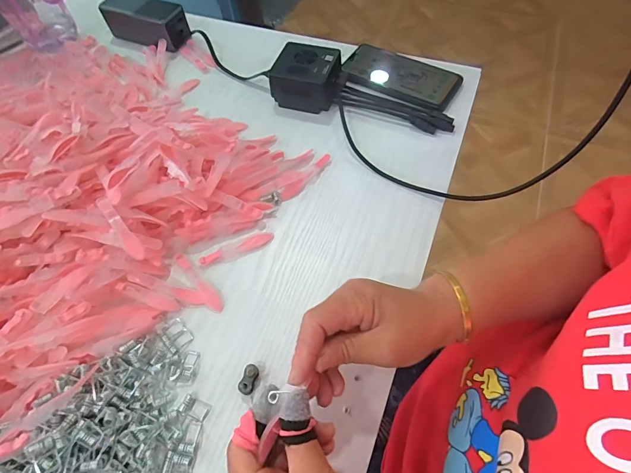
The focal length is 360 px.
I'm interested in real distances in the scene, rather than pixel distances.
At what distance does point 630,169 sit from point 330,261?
65.76 inches

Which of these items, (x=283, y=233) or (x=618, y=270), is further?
(x=283, y=233)

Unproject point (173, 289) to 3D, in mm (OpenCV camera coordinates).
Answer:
(-137, 51, 351)

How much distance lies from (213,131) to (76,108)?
16.0 cm

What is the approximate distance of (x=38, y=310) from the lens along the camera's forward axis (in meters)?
0.316

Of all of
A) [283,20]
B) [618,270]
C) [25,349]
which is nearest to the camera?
[618,270]

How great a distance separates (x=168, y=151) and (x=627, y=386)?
422mm

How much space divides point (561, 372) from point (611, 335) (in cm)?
3.7

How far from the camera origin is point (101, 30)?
609 mm

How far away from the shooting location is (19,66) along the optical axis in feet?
1.832

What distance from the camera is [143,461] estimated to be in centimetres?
27.7

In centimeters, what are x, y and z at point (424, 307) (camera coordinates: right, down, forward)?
(7.6, 4.9, 25.2)

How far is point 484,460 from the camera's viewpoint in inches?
10.86

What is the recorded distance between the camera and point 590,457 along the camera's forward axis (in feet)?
0.644

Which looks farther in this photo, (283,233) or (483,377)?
(283,233)

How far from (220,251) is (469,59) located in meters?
2.124

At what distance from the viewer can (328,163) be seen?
433mm

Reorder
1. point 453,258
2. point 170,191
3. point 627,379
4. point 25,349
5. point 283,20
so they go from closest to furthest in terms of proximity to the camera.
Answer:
point 627,379 < point 25,349 < point 170,191 < point 453,258 < point 283,20

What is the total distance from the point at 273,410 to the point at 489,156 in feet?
4.941

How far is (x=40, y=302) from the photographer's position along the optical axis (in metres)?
0.318

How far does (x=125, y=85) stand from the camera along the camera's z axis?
1.740 feet

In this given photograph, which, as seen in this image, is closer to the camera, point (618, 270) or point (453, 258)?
point (618, 270)

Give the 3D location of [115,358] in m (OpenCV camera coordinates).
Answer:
(-0.173, 0.105, 0.314)
